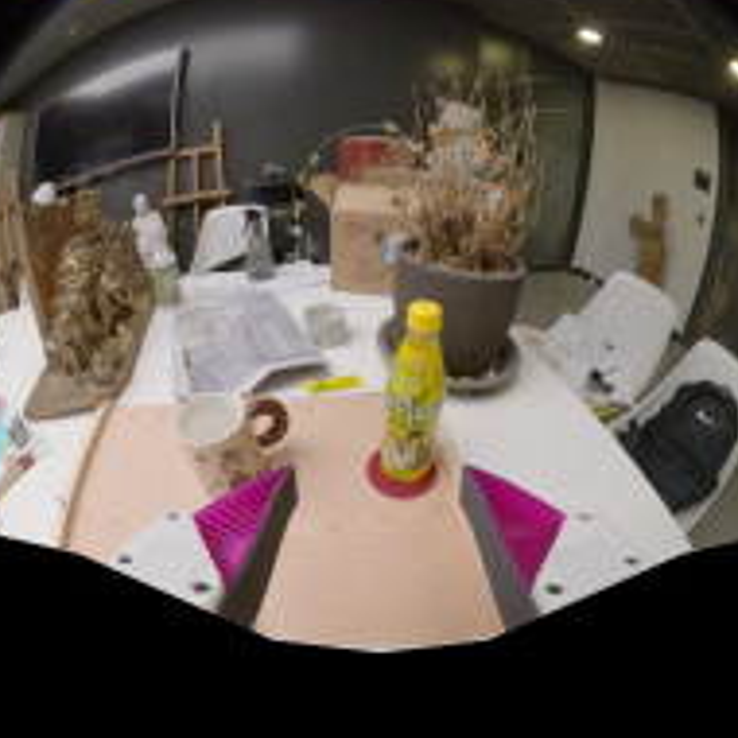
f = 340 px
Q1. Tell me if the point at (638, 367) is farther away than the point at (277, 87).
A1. No

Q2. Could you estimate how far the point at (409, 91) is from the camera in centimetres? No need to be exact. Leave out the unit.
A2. 187

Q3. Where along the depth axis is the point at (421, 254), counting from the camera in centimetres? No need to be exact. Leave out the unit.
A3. 56

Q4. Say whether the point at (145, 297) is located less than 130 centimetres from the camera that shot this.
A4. Yes

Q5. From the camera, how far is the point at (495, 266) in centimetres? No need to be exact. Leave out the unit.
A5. 51

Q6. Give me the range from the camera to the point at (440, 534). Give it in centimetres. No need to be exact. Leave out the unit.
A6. 35

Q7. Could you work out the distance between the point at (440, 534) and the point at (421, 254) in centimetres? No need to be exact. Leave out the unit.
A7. 44

